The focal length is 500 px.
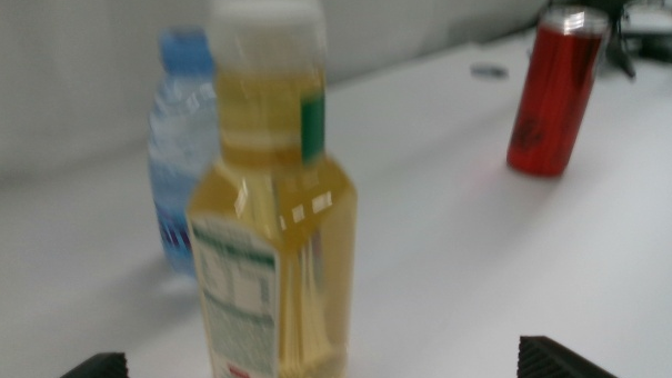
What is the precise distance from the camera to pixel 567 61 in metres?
0.387

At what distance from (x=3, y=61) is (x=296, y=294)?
0.317 meters

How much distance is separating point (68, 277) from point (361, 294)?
0.627ft

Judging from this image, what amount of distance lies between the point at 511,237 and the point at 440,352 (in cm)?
11.9

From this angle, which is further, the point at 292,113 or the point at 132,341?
the point at 132,341

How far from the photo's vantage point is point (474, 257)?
0.339 meters

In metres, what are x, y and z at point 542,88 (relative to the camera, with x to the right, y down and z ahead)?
(0.164, -0.080, 0.399)

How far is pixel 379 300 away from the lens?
307 millimetres

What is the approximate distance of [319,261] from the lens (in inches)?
7.16

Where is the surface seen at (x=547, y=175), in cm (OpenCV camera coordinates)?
(18.2, -1.2, 43.3)

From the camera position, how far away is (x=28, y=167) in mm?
412

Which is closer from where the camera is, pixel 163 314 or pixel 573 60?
pixel 163 314

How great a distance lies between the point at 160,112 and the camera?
0.873 ft

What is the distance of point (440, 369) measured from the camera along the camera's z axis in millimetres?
266

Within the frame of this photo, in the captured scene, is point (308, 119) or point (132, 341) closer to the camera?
point (308, 119)

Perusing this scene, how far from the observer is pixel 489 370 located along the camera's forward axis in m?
0.265

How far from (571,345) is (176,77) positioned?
259 millimetres

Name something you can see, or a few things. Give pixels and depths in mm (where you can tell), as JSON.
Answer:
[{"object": "water bottle", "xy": [182, 149]}, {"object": "yellow bottle", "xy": [276, 248], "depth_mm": 166}]
